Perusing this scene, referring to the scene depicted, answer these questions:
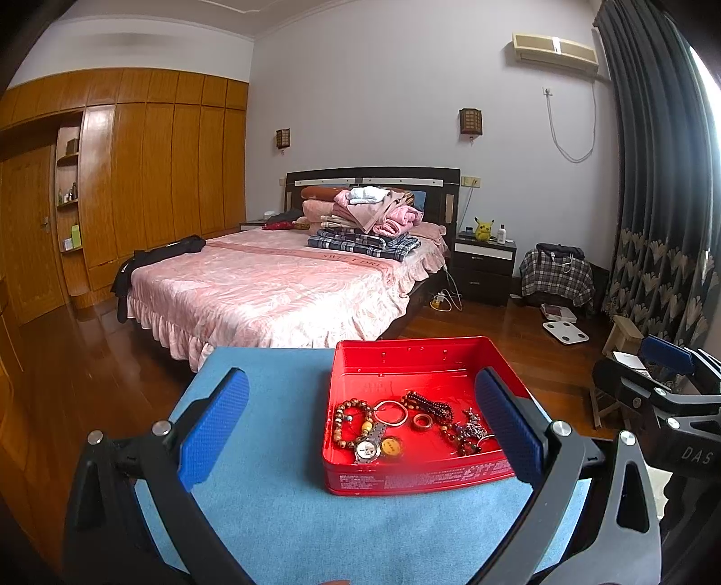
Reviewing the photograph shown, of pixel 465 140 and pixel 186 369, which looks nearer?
pixel 186 369

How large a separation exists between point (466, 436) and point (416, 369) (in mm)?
154

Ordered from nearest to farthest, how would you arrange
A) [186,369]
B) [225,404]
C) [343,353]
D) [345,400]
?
[225,404]
[345,400]
[343,353]
[186,369]

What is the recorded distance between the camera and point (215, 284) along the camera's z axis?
3.175ft

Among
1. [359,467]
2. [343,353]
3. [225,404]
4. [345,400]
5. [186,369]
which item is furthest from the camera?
[186,369]

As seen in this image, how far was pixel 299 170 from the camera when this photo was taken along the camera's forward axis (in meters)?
2.900

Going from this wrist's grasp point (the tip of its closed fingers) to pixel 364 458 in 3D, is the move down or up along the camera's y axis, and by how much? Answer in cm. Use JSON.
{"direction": "down", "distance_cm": 15.3}

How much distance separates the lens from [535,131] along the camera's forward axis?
169.4 cm

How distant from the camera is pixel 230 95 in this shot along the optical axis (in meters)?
2.644

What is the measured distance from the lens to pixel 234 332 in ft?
2.399

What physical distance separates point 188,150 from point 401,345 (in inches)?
134.53

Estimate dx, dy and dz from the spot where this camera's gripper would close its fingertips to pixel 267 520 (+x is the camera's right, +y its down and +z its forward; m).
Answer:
(-0.096, 0.193, 0.067)

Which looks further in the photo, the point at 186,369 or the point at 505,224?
the point at 505,224

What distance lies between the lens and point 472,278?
1992mm

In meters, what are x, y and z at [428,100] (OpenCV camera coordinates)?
(0.601, -1.787, 2.028)

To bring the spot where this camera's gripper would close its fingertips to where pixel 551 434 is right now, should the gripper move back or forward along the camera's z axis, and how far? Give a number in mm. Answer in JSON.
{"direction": "back", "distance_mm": 69}

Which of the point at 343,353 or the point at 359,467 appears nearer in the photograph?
the point at 359,467

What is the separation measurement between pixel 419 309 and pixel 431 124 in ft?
5.485

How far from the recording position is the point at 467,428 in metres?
0.315

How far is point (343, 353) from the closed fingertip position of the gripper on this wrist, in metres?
0.301

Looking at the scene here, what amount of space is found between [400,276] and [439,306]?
673 mm

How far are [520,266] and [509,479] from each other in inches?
84.57

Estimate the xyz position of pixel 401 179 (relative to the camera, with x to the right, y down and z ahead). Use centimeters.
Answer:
(35.9, -106.4, 237.7)

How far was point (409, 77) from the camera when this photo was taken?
6.577ft

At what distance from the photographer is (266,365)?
46.2 centimetres

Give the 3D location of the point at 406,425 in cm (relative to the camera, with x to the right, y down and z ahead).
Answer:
(5.8, 17.3, 33.9)

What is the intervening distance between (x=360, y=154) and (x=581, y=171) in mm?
2099
